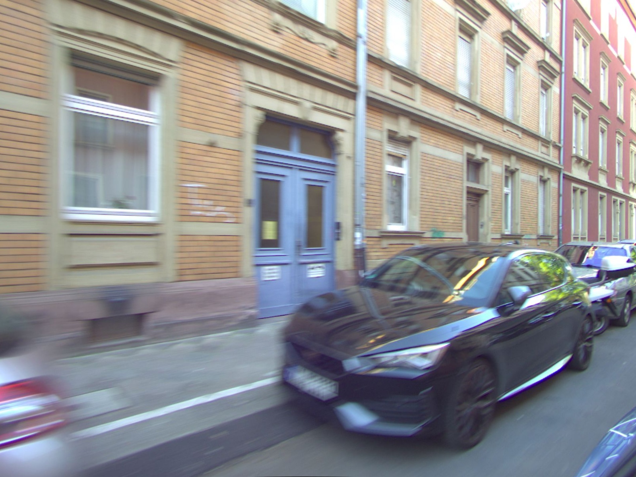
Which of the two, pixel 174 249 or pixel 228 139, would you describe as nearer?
pixel 174 249

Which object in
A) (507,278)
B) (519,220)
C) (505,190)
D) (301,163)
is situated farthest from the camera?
(519,220)

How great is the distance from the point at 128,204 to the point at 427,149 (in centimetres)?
692

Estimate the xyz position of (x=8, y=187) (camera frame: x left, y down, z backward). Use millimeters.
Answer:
(3320, -533, -4119)

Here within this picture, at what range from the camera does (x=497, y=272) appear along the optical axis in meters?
3.77

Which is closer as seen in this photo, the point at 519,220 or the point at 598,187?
the point at 519,220

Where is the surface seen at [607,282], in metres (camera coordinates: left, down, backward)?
(-4.56, 0.66, -6.38)

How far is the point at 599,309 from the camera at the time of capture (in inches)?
244

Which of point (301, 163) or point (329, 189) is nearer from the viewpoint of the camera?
point (301, 163)

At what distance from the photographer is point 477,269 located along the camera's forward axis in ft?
18.8

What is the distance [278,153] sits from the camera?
680cm

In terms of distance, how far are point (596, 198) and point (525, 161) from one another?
8.53 metres

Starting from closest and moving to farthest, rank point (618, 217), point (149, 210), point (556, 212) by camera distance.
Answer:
point (149, 210) < point (556, 212) < point (618, 217)

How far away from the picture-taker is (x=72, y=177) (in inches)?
196

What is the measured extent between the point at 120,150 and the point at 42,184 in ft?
4.18

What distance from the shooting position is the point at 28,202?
423 cm

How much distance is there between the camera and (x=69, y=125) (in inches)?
184

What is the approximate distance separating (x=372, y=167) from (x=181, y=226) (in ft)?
14.0

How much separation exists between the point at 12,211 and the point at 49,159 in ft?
2.20

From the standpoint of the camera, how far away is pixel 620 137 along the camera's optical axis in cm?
2249

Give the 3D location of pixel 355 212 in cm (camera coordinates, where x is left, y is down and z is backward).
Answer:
(-73, -49, -782)

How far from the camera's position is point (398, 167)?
30.0 feet

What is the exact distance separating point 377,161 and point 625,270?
4.52 m
